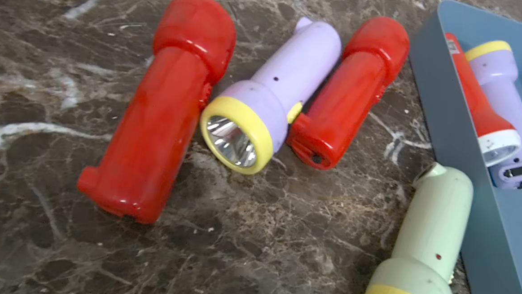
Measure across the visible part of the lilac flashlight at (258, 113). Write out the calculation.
True span: about 12.2 cm
Endpoints: (216, 156), (337, 34)
Apparent span = sqrt((337 - 216)^2 + (156 - 34)^2) = 172 px
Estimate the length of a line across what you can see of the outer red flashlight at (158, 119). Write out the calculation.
True span: about 12.2 cm
Endpoints: (111, 212), (218, 4)
Apparent span = sqrt((218 - 111)^2 + (212 - 4)^2) = 234 px
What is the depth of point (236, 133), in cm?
18.0
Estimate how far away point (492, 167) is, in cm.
26.1
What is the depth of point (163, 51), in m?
0.17
